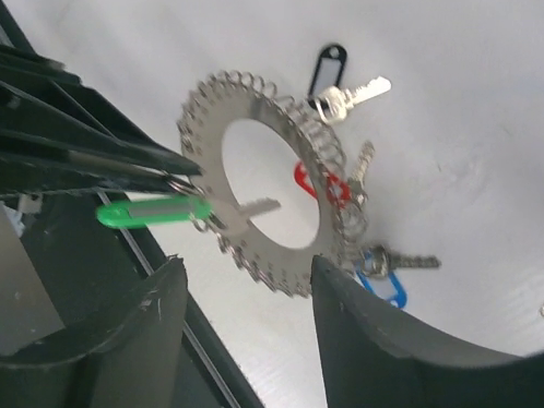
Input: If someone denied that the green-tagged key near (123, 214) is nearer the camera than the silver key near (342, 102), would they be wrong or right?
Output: wrong
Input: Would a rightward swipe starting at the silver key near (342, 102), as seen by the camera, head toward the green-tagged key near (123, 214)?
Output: no
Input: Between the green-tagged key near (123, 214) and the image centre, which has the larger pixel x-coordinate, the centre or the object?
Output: the centre
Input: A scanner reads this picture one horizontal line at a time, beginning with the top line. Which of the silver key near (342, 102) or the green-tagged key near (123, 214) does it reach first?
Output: the silver key
